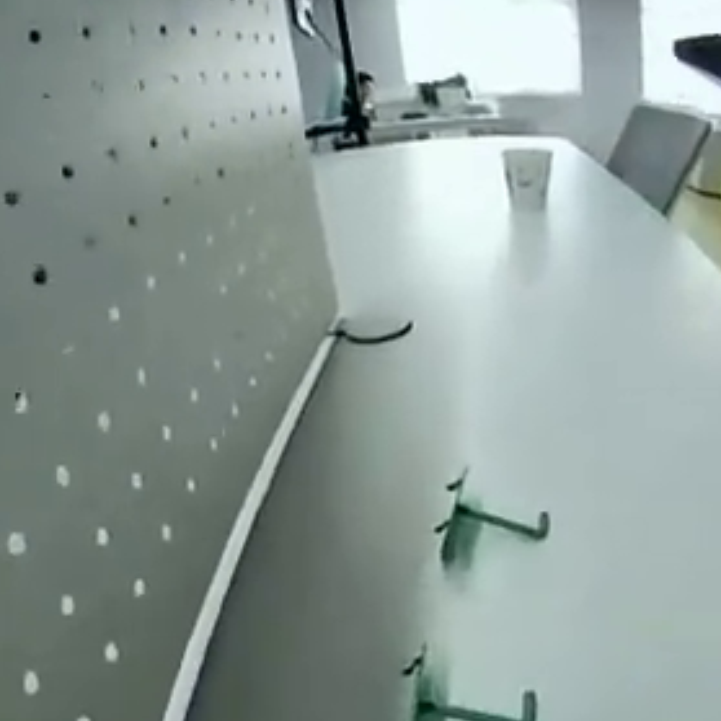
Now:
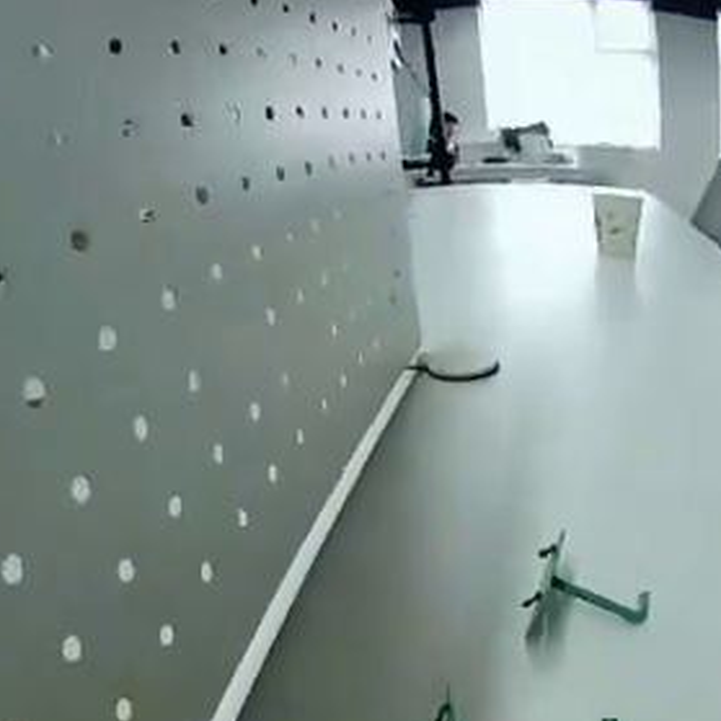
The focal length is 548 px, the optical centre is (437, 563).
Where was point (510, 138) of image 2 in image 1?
[428, 92]
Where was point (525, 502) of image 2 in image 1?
[441, 449]
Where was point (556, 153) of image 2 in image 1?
[476, 104]
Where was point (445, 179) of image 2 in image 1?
[362, 140]
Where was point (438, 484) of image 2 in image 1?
[360, 441]
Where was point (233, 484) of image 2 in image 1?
[179, 461]
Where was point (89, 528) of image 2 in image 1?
[66, 511]
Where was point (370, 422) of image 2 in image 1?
[296, 391]
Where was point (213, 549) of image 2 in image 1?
[167, 518]
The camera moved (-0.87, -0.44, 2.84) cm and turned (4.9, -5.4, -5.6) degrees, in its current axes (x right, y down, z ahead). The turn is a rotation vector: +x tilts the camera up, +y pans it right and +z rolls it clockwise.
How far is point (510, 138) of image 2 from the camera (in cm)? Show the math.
Same point in image 1: (428, 92)
Lens distortion: too large to triangulate
Depth ~ 285.0 cm
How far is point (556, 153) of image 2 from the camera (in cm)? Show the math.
Same point in image 1: (476, 104)
Lens distortion: too large to triangulate
Depth ~ 278.7 cm
